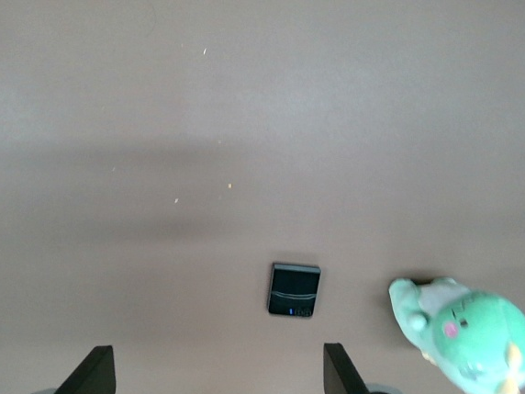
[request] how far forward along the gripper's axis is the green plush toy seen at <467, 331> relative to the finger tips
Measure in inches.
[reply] 8.6 inches
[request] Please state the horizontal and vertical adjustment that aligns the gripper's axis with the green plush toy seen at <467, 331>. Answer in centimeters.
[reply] right 26.4 centimeters; down 8.8 centimeters
